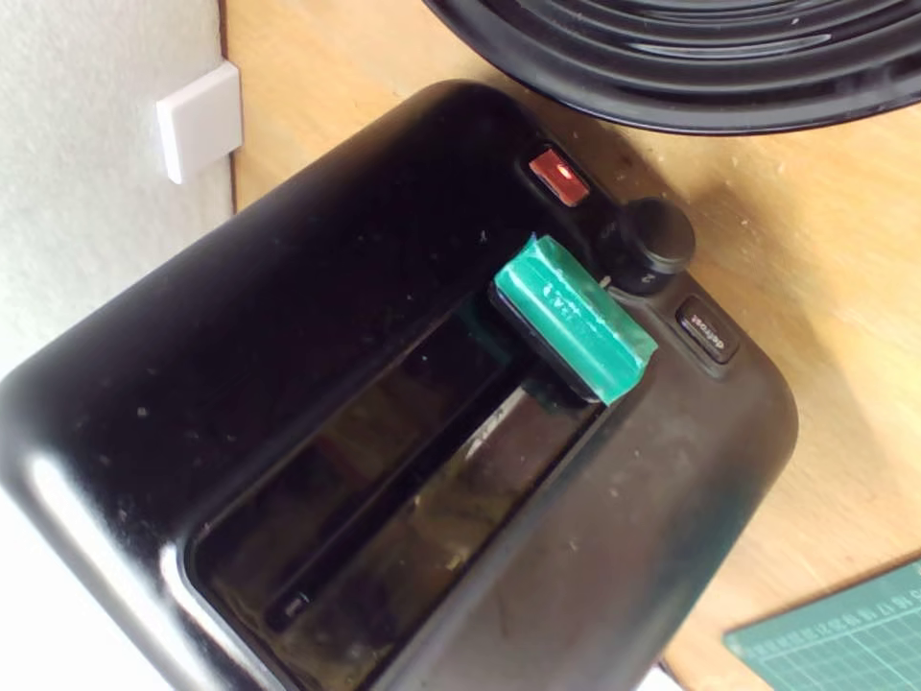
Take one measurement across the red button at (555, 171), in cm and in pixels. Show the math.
Physical span ≈ 2.3 cm
Edge pixels: (539, 155), (582, 200)
Apparent span = √((582 - 539)² + (200 - 155)²) = 62 px
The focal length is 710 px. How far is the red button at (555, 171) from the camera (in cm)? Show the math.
Distance from the camera = focal length · physical span / apparent span = 710 · 2.3 / 62 = 26.3 cm
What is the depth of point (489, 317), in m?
0.23
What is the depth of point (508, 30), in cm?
26.3
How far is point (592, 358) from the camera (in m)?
0.22
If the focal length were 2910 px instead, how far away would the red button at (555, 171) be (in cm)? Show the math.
Distance from the camera = focal length · physical span / apparent span = 2910 · 2.3 / 62 = 108.0 cm
